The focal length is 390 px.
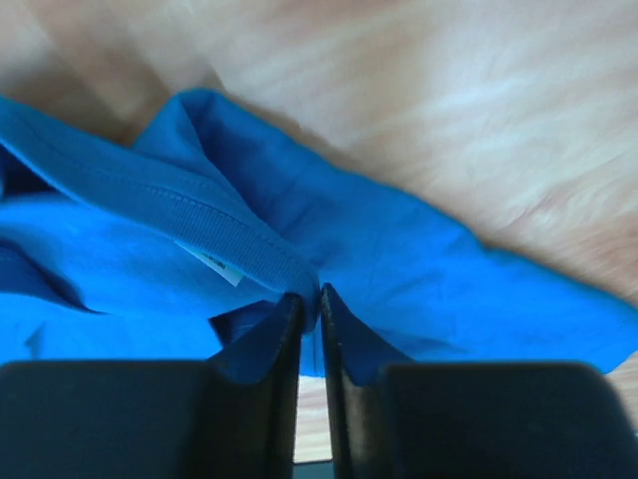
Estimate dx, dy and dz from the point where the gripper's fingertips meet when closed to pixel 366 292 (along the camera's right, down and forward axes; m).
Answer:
(0.025, 0.006, 0.034)

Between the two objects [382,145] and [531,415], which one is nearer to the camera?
[531,415]

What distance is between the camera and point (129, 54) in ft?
0.480

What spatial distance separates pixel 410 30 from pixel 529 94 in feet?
0.153

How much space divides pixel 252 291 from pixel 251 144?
0.207ft

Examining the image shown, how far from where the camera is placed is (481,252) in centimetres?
15.9

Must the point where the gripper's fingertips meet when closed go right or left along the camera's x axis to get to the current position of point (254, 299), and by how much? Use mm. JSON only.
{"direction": "left", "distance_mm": 26}

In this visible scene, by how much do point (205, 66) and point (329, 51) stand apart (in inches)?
1.85

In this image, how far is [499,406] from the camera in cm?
3.0

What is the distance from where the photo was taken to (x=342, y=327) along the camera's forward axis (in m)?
0.096

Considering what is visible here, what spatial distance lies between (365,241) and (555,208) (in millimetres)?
76

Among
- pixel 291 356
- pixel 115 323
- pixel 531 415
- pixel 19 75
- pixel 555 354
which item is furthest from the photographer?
pixel 115 323

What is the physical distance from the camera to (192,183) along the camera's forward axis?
13.7 centimetres

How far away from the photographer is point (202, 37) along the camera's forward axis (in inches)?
5.47

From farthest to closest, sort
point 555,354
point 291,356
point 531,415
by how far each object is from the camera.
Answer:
point 555,354 → point 291,356 → point 531,415

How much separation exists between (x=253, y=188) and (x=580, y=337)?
163mm

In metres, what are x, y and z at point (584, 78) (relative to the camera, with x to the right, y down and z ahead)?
(0.089, -0.052, 0.125)

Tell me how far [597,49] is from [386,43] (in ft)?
0.218

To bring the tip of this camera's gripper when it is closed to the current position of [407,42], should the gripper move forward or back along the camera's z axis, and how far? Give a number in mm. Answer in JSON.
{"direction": "back", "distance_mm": 20}

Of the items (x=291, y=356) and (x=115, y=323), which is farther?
(x=115, y=323)

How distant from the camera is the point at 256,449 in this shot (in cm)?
5.6

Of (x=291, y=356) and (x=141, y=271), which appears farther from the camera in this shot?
(x=141, y=271)

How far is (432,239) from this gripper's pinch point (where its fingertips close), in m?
0.055

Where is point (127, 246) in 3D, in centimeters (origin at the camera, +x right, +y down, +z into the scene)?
(-8.3, 0.4, 17.0)

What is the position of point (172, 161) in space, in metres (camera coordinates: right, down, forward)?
(-0.053, -0.028, 0.143)

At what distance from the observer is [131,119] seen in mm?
161

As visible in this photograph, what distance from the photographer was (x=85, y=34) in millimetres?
145
